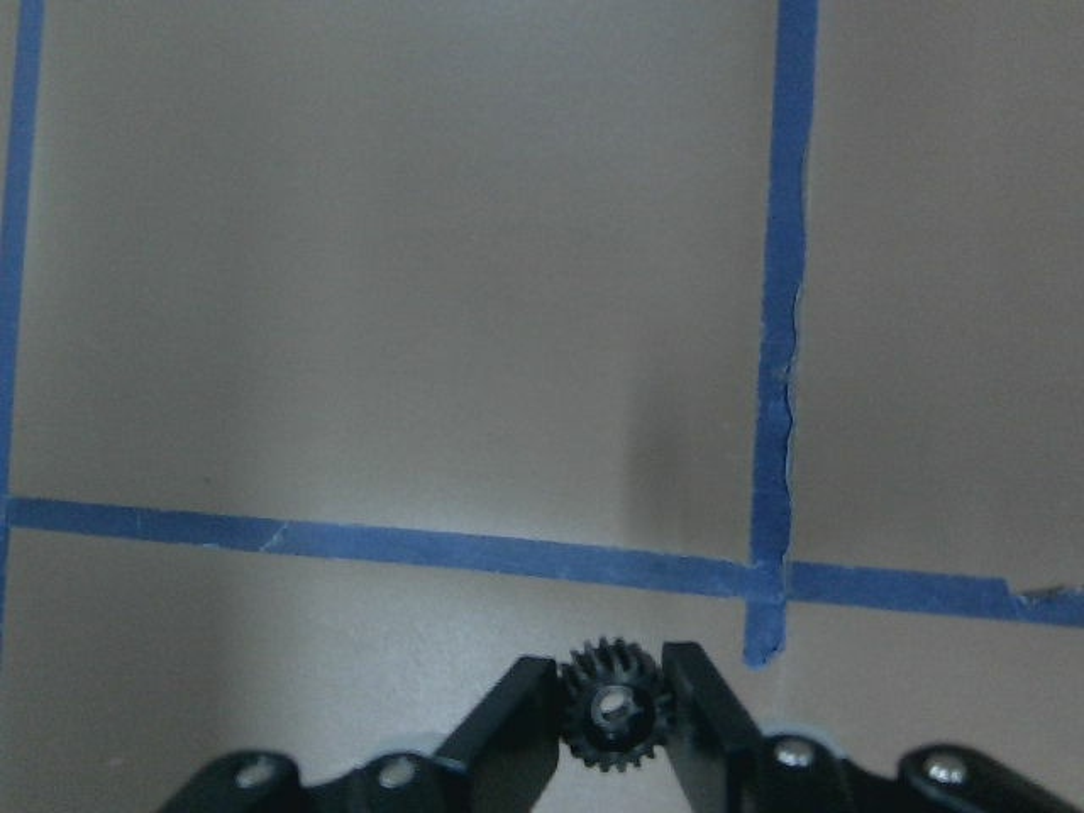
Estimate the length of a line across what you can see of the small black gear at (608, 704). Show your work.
Real size ≈ 1.9 cm
Edge pixels: (565, 705), (672, 703)
Apparent size = √((672 - 565)² + (705 - 703)²) = 107 px
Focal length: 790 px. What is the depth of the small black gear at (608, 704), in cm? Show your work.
Distance from the camera = focal length · real size / apparent size = 790 · 1.9 / 107 = 14.0 cm
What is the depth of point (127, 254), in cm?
24.8
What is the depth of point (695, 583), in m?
0.204
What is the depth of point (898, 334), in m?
0.195
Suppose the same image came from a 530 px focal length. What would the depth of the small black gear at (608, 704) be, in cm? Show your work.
Distance from the camera = focal length · real size / apparent size = 530 · 1.9 / 107 = 9.4 cm
